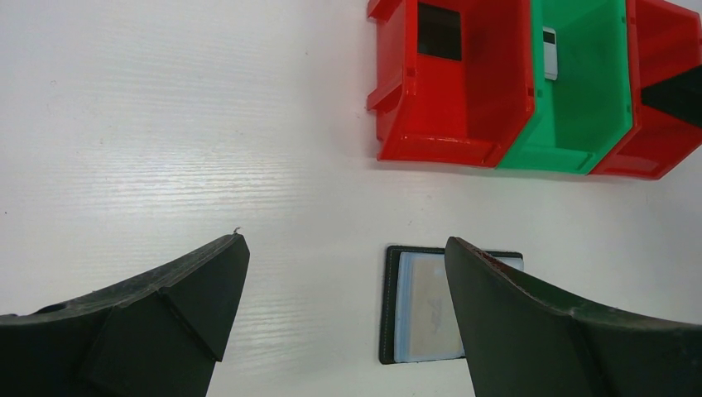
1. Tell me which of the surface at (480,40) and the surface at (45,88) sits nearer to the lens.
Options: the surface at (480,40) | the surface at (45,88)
the surface at (45,88)
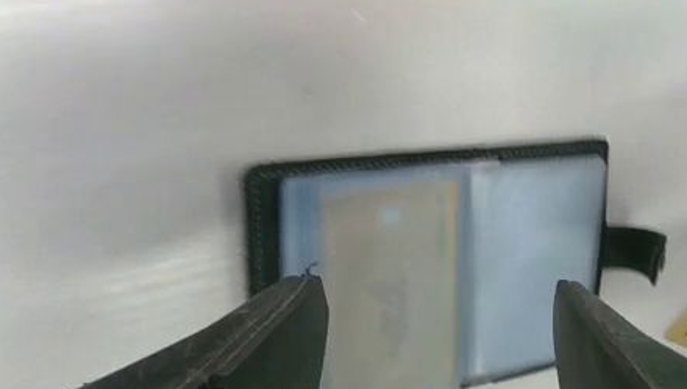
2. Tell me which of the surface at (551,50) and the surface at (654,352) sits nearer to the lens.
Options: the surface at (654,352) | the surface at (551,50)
the surface at (654,352)
